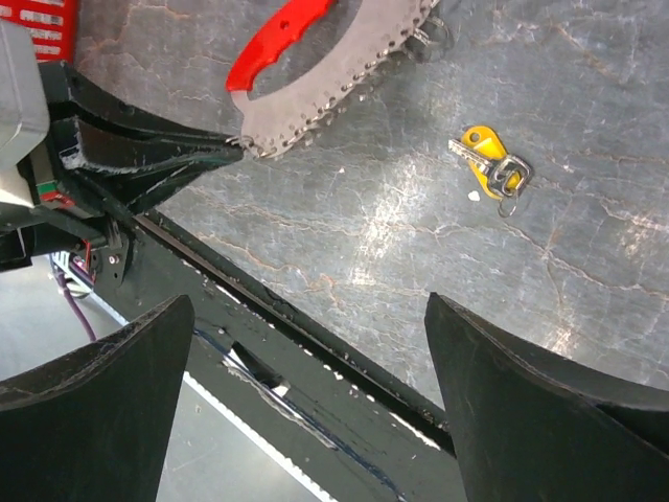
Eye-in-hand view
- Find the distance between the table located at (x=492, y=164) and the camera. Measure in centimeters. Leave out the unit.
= 28.3
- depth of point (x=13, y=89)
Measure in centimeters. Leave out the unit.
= 13.7
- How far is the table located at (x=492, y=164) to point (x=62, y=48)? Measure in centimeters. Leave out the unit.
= 44.0
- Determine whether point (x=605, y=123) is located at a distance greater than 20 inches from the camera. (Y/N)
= N
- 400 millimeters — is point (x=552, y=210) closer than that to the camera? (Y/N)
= Y
